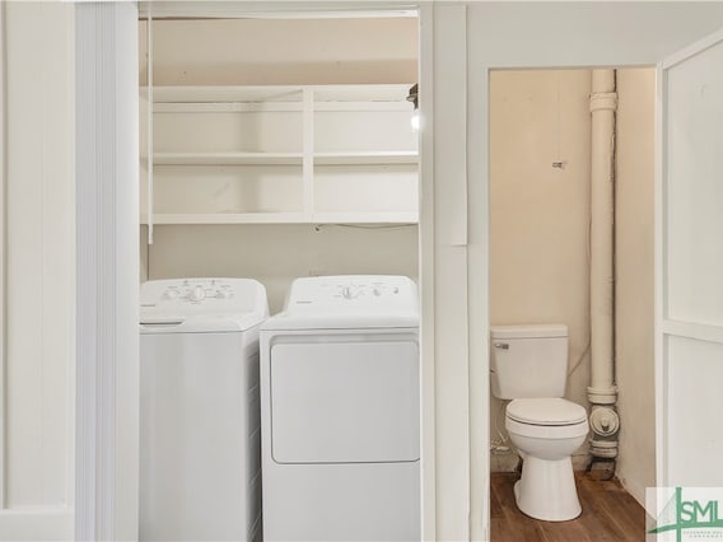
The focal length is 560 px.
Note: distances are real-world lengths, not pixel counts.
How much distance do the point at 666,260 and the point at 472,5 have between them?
1.01 meters

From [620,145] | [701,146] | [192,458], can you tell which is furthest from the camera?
[620,145]

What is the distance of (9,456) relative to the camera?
1870mm

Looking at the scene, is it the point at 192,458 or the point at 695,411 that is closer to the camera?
the point at 695,411

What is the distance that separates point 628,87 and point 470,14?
1.42m

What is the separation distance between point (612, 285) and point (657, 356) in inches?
47.9

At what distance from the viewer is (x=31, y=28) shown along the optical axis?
6.12 feet

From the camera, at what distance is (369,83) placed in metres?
2.91

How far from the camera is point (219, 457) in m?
2.12

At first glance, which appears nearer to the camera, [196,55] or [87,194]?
[87,194]

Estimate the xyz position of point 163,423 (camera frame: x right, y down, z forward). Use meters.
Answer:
(-0.73, 0.56, 2.11)

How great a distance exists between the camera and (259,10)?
183 cm

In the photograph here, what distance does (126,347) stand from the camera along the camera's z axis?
1.82 metres

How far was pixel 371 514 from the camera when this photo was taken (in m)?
2.18

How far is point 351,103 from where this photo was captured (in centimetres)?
281

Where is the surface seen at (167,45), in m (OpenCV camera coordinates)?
(-1.01, -1.17, 2.94)

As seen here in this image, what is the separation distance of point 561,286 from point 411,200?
37.5 inches

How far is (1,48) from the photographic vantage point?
1.86 m

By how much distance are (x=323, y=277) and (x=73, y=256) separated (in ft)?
3.84

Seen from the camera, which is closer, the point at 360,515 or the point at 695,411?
the point at 695,411

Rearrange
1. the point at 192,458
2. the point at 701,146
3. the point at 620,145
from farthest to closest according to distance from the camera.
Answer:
the point at 620,145, the point at 192,458, the point at 701,146

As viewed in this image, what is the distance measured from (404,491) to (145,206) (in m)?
1.83

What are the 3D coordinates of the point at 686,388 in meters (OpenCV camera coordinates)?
(0.97, 0.35, 1.66)
